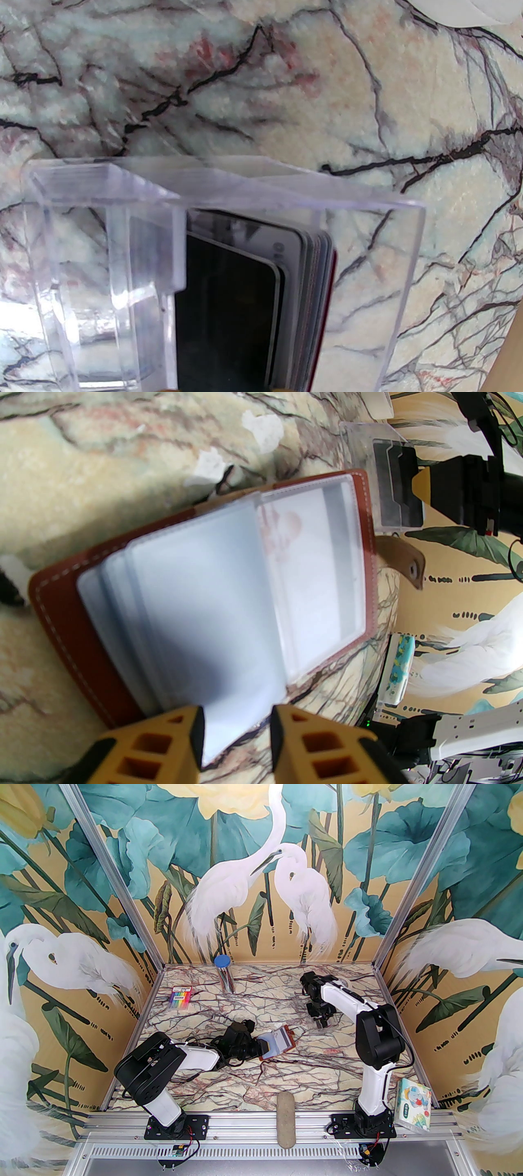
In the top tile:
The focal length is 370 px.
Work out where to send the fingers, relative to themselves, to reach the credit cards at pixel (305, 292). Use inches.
0.7 inches to the right, 0.9 inches up and 0.3 inches forward.

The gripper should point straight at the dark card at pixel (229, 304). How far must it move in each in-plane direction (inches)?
0.1 inches to the left and 0.7 inches up.

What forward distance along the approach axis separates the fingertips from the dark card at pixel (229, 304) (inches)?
0.4 inches.

